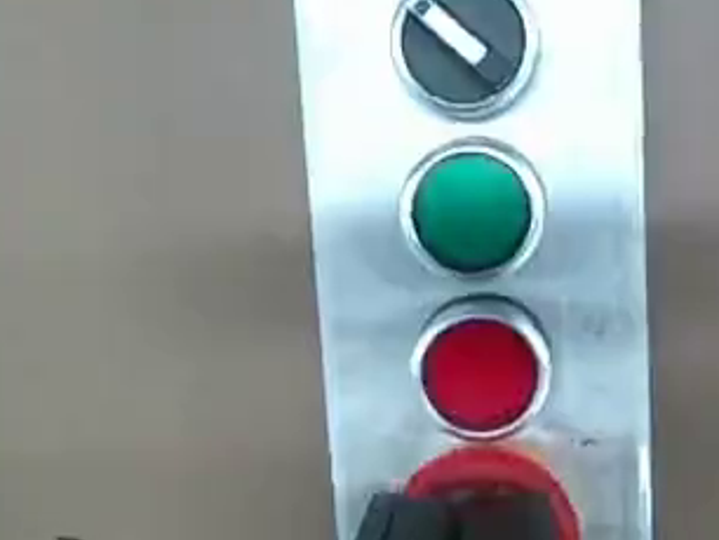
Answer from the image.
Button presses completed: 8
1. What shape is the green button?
The green button is round.
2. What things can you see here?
Metal panel, rotary switch, green button, two red buttons, dark gripper fingers
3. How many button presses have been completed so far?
8 button presses
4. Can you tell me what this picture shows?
A shiny metal control panel with a black rotary switch, a green button, a red button and a larger red button partly hidden behind dark gripper fingers, against a plain brownish background.
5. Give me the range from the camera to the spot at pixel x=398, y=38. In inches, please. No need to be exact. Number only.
7
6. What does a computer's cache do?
It keeps frequently used data close at hand so it can be reached faster.
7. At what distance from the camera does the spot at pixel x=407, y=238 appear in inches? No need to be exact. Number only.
7
